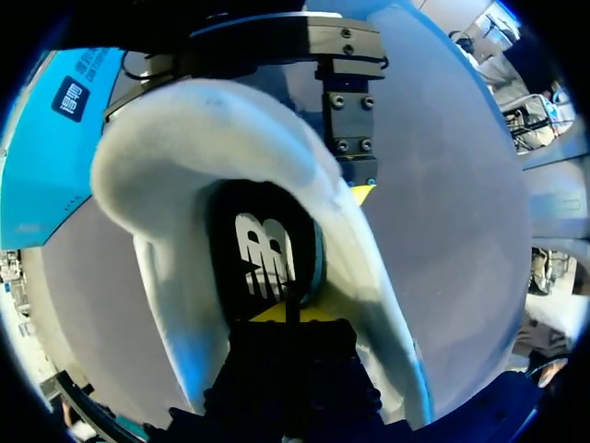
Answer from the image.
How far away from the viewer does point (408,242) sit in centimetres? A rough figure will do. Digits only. 14
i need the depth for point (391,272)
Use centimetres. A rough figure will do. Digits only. 14
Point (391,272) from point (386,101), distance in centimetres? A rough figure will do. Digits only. 15
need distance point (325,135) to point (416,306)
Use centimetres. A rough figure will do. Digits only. 16
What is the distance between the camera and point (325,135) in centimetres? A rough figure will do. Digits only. 8
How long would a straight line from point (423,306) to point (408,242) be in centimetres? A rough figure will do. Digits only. 7
